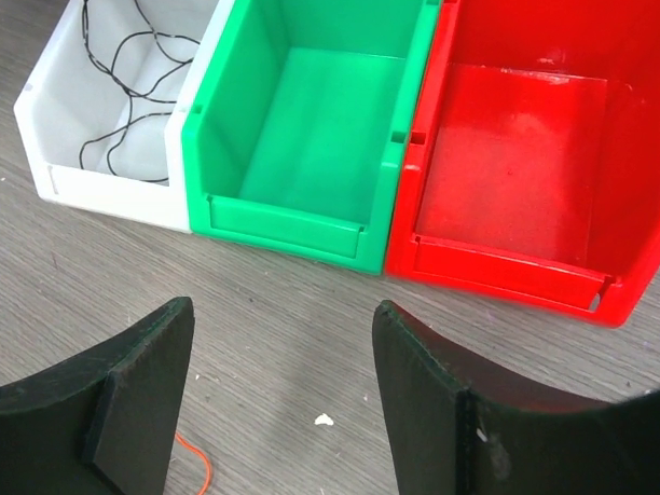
Operator: From the camera's point of view, is the spot at pixel (302,325) more than 28 inches away?
Robot: no
Operator: Does the spot at pixel (389,102) appear deeper in the image than the spot at pixel (395,318)?
Robot: yes
Operator: What's the distance to the spot at pixel (356,445) from the camera position? Roughly is fine. Tell me briefly.
Robot: The camera is 10 inches from the spot at pixel (356,445).
Operator: What's the camera depth reading for the spot at pixel (206,196)? Roughly is fine. Tell me briefly.
Robot: The camera is 11 inches from the spot at pixel (206,196).
Operator: What's the 3D distance the spot at pixel (356,445) to the spot at pixel (128,310)? Roughly is fine. Tell me briefly.
Robot: approx 7 inches
Operator: How far into the scene is the spot at pixel (128,310), counting from the camera? Roughly is fine. Tell me briefly.
Robot: Maybe 12 inches.
Operator: At what distance from the camera does the spot at pixel (19,341) appear? Roughly is fine. Tell me briefly.
Robot: Approximately 12 inches.
